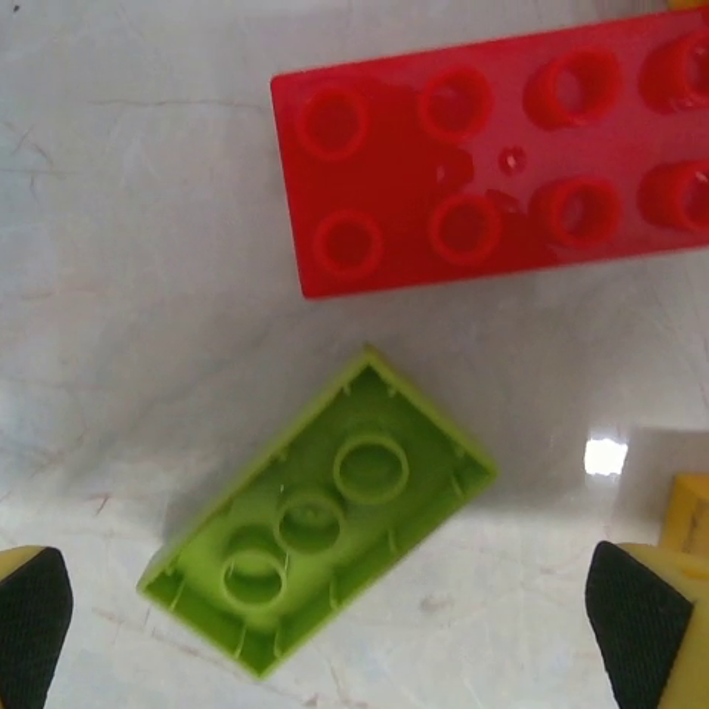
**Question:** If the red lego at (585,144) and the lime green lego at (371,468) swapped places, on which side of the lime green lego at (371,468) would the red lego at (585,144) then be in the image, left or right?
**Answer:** left

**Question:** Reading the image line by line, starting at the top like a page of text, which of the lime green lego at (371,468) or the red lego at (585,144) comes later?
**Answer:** the lime green lego

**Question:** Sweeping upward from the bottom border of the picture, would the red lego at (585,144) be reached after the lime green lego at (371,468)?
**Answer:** yes

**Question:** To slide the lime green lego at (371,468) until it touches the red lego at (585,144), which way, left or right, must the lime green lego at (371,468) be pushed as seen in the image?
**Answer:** right

